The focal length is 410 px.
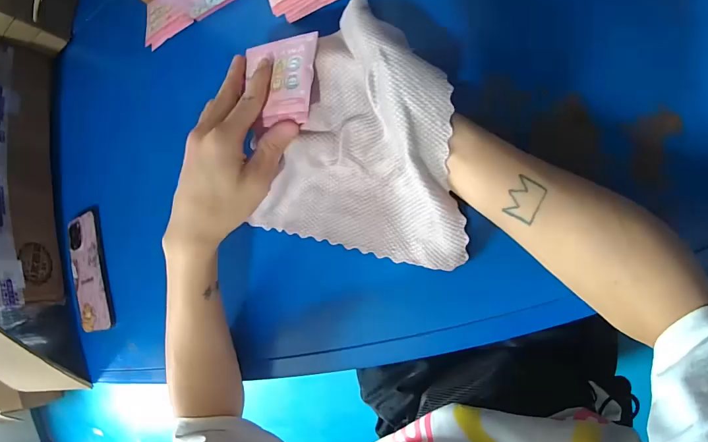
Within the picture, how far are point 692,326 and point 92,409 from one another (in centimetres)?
293.4

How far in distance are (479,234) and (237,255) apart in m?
0.229

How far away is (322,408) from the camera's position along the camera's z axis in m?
1.406

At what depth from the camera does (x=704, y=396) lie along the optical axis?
0.459 feet

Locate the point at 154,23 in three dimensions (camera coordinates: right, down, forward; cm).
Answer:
(-26.0, -25.3, 43.4)

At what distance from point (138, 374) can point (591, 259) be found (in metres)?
0.531

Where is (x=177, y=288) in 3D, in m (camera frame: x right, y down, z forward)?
(-0.144, 0.056, 0.306)

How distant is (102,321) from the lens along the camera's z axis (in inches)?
17.97

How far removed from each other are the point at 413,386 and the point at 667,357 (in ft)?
1.250

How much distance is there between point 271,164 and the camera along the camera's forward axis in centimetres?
30.3

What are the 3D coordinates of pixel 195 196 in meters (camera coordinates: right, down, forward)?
(-0.117, -0.017, 0.283)

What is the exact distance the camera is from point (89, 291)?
46.8 cm

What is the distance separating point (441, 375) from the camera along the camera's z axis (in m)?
0.510

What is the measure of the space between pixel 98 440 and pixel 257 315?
8.008 feet

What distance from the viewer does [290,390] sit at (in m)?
1.505

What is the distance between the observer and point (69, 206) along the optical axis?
0.509 metres

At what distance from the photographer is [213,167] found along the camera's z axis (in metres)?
0.278
